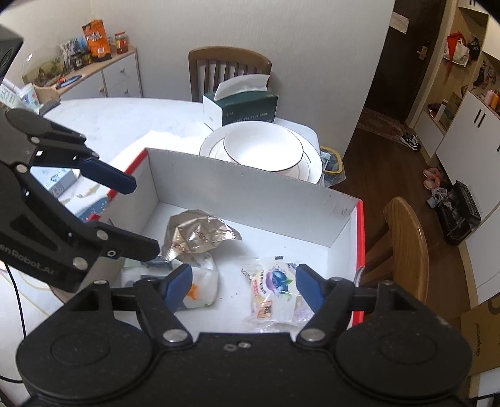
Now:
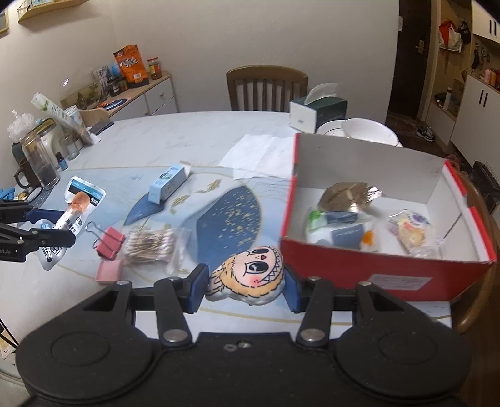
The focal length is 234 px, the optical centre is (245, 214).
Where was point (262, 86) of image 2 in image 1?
[225, 69]
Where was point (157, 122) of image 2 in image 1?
[90, 107]
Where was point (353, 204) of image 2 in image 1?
[173, 249]
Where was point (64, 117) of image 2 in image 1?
[11, 100]
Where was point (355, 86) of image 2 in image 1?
[327, 79]
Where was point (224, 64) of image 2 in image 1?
[188, 42]
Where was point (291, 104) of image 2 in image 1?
[204, 98]
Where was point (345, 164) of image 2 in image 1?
[205, 187]
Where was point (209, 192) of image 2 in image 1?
[85, 197]
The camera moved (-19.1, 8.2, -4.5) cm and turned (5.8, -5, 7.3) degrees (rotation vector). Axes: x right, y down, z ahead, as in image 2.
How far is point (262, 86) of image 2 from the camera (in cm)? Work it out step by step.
Same point in image 1: (225, 69)
Lens distortion: too large to triangulate
Depth ≈ 114.3 cm
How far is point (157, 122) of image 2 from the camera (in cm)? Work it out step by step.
Same point in image 1: (90, 107)
Lens distortion: too large to triangulate
Depth ≈ 67.8 cm
